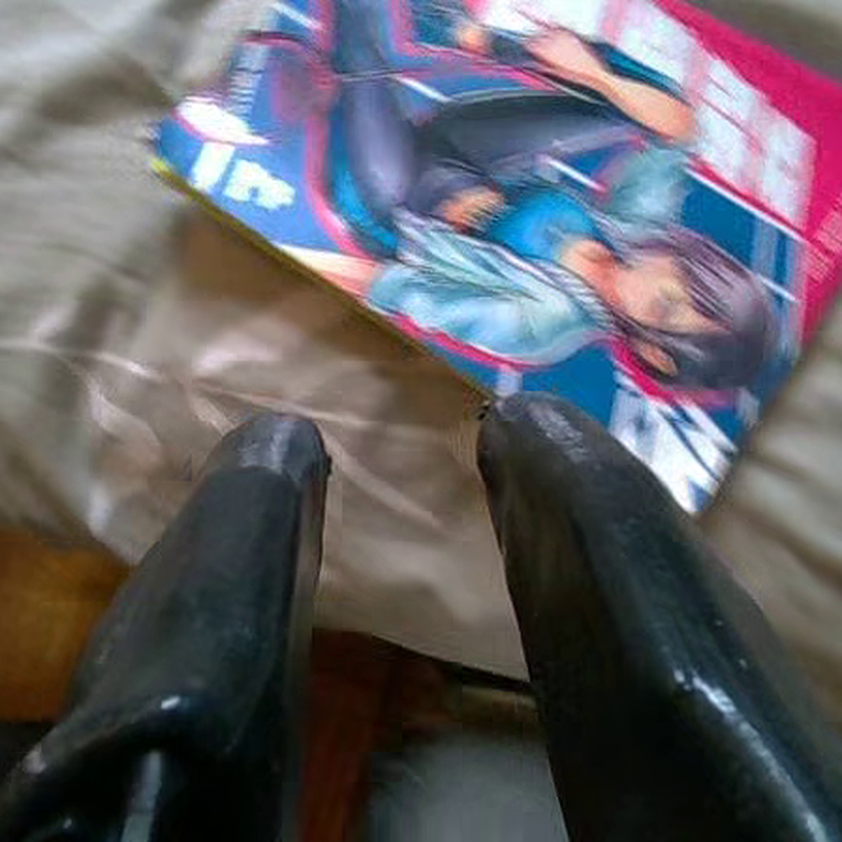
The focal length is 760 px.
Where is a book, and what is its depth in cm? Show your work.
Pixel: (579, 185)
Edges: (270, 5), (817, 325)
Size in the image = sqrt((817 - 270)**2 + (325 - 5)**2) = 634 px
Actual size ~ 21.5 cm
Distance = focal length * actual size / size in the image = 760 * 21.5 / 634 = 25.8 cm
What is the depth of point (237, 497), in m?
0.07
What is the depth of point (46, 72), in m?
0.29
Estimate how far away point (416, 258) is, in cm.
25.3
